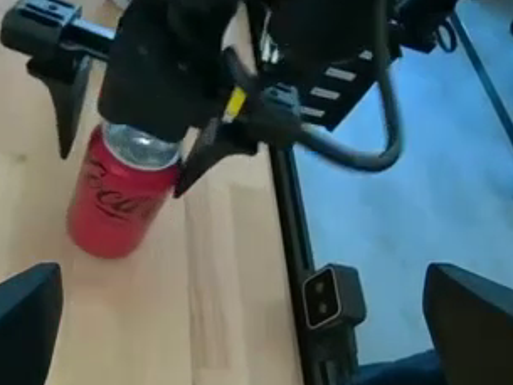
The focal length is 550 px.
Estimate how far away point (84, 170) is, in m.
0.372
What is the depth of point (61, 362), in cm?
38.0
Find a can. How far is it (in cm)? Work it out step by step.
Location: (128, 174)
Opposite edges: (78, 179), (161, 207)
Apparent size = √((161 − 78)² + (207 − 179)²) = 88 px
Actual size ≈ 6.1 cm
Distance from the camera = focal length × actual size / apparent size = 550 × 6.1 / 88 = 38.1 cm
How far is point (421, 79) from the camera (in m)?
2.309
